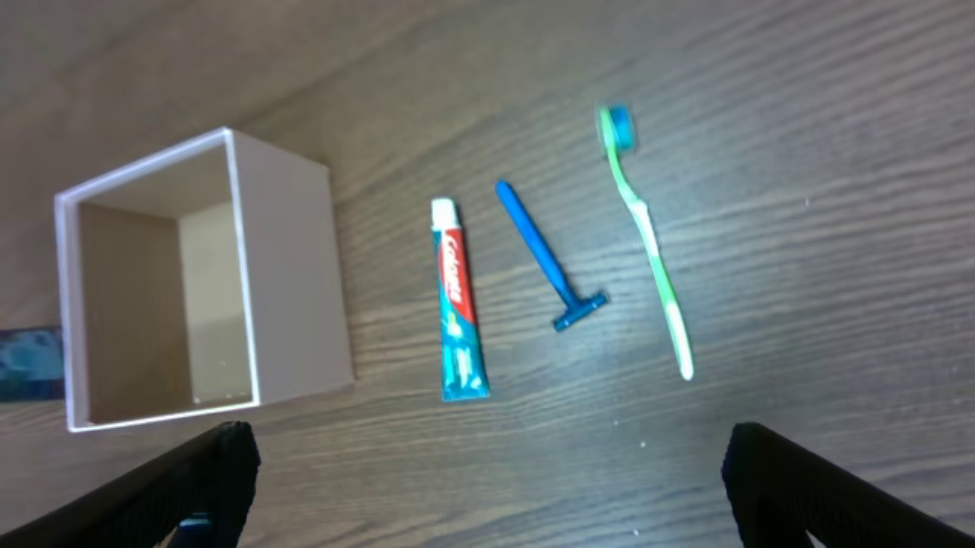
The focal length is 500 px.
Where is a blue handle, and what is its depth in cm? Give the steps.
Position in the image: (506, 192)
Opposite edges: (499, 181), (572, 304)
Size in the image = √((572 - 499)² + (304 - 181)²) = 143 px
Real size ≈ 10.3 cm
Depth = focal length × real size / size in the image = 500 × 10.3 / 143 = 36.0 cm
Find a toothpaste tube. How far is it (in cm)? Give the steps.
Position in the image: (465, 381)
Opposite edges: (455, 212), (466, 398)
Size in the image = √((466 - 455)² + (398 - 212)²) = 186 px
Real size ≈ 13.5 cm
Depth = focal length × real size / size in the image = 500 × 13.5 / 186 = 36.3 cm
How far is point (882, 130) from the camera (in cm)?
28.8
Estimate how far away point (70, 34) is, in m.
0.578
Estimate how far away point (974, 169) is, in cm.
27.2
